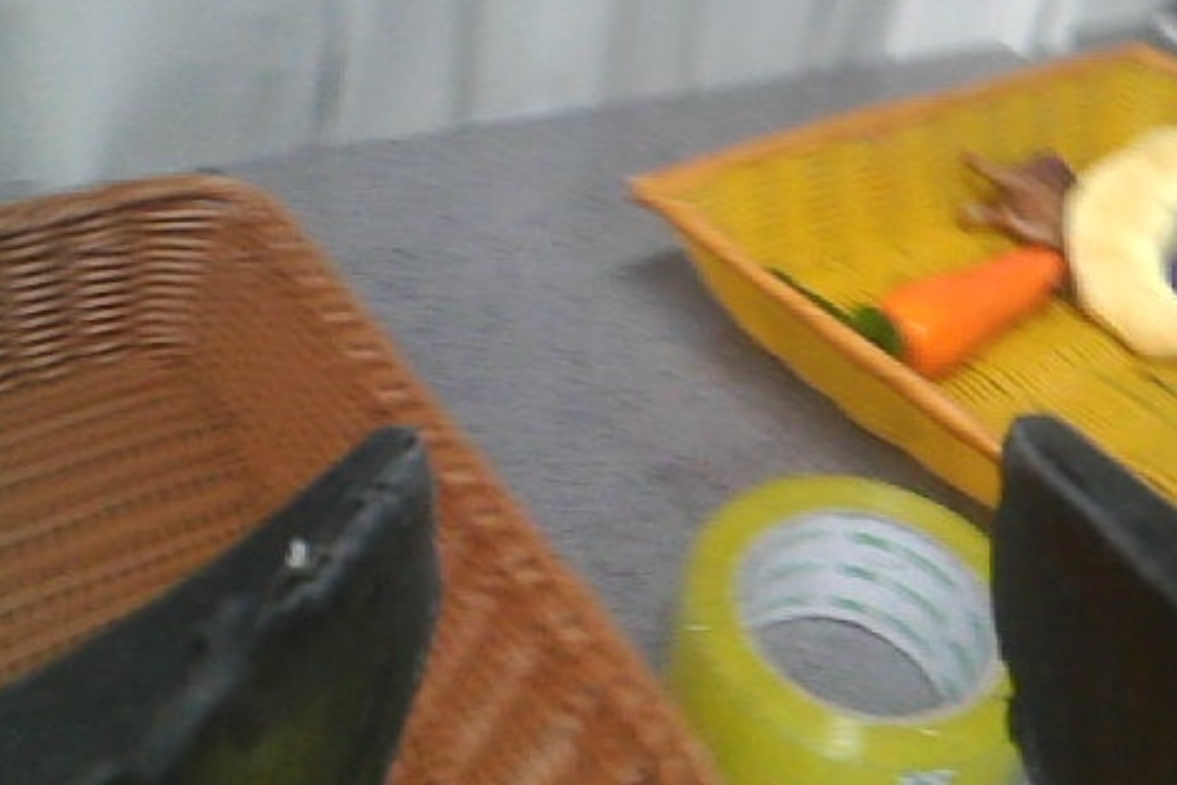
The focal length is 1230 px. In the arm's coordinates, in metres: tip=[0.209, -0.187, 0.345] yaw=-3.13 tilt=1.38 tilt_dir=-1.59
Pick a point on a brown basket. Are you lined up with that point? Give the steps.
Brown basket: at (143, 358)
Going straight down, the gripper lands: below the picture
Error right in the picture ≈ -0.166 m
Error up in the picture ≈ 0.282 m
Picture right, in the arm's axes = (cos(yaw), sin(yaw)) = (cos(-3.13), sin(-3.13)) = (-1.000, -0.012)
Picture up, in the arm's axes = (-sin(yaw), cos(yaw)) = (0.012, -1.000)
Move = error right · picture right + error up · picture up = -0.166 · (-1.000, -0.012) + 0.282 · (0.012, -1.000) = (0.169, -0.280) m
New position = tip + move = (0.209, -0.187) + (0.169, -0.280) = (0.378, -0.467) m
Length of the move = √(0.169² + (-0.280)²) = 0.327 m
Lined up (within 0.02 m)? 0.327 ≥ 0.02, so no
